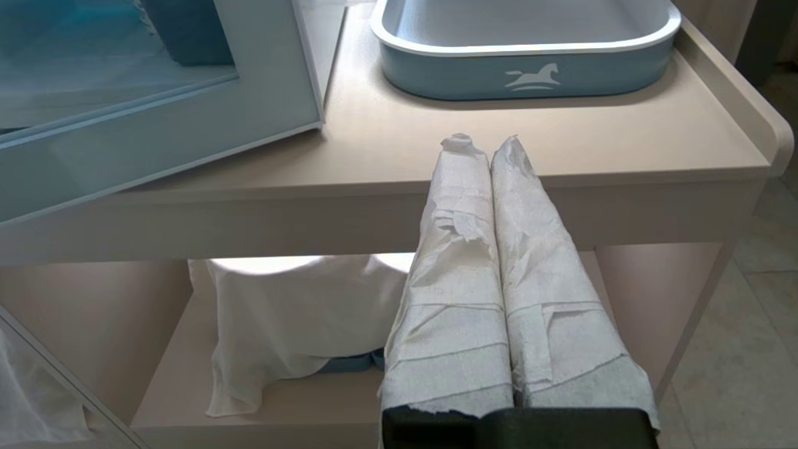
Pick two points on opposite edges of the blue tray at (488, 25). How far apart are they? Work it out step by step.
Real size ~ 34.0 cm
Opposite edges: (371, 32), (680, 16)
Apparent size = sqrt((680 - 371)**2 + (32 - 16)**2) = 309 px
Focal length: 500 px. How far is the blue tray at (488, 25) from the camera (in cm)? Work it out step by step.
Depth = focal length * real size / apparent size = 500 * 34.0 / 309 = 55.0 cm
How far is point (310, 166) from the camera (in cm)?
47.1
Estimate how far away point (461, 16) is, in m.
0.726
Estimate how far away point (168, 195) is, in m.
0.459
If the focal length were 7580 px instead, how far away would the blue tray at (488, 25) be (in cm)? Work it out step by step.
Depth = focal length * real size / apparent size = 7580 * 34.0 / 309 = 834.0 cm
